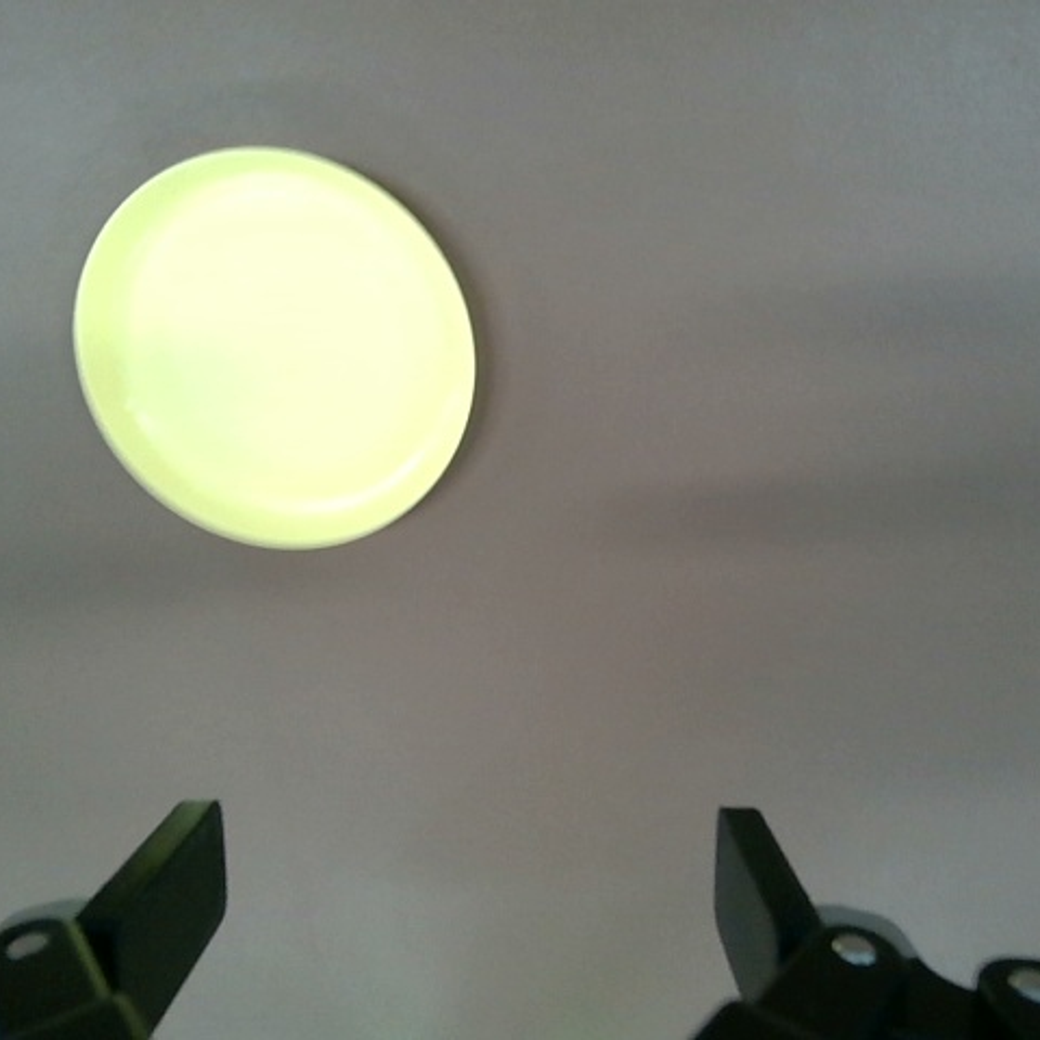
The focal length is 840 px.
Exceeds 250 millimetres in width: the yellow plate seen at (276, 347)? Reply YES or NO.
NO
What is the depth value of the yellow plate seen at (276, 347)? No need to be exact.
around 400 millimetres
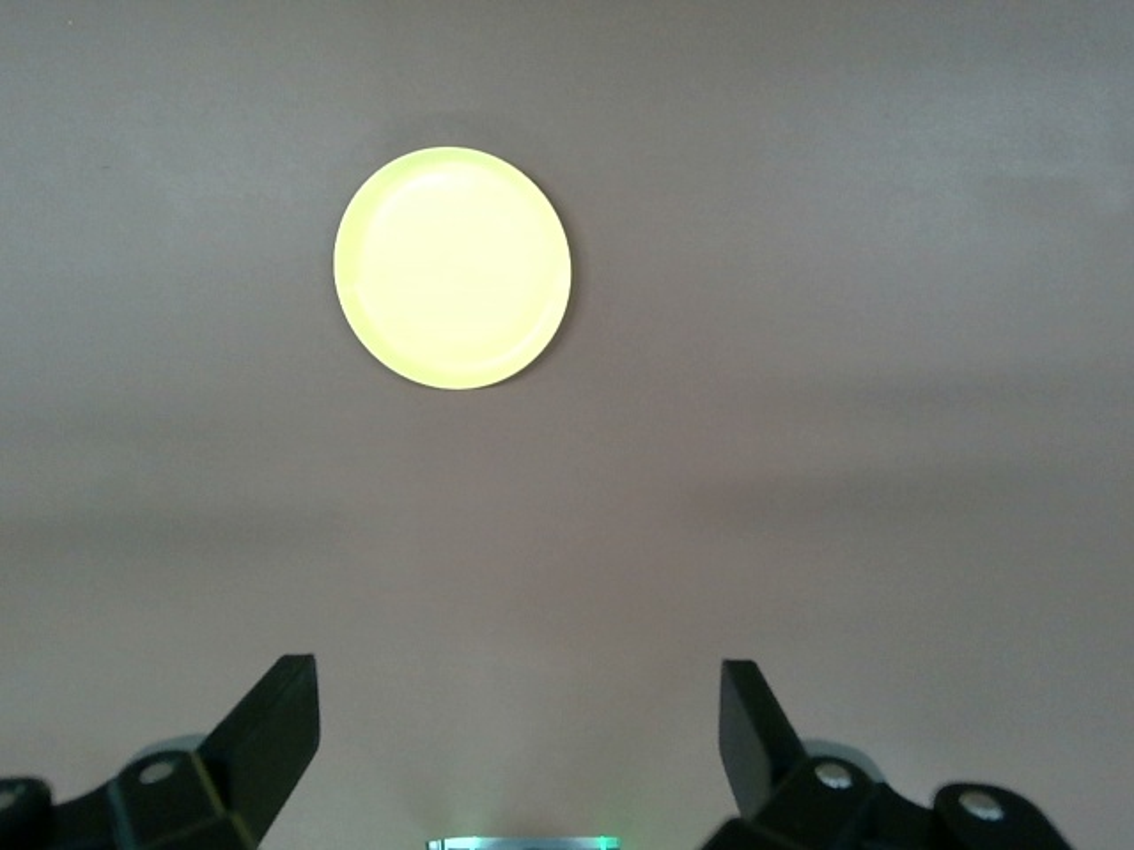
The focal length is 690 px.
What is the depth value of the yellow plate seen at (450, 247)? No need to be exact.
around 542 millimetres
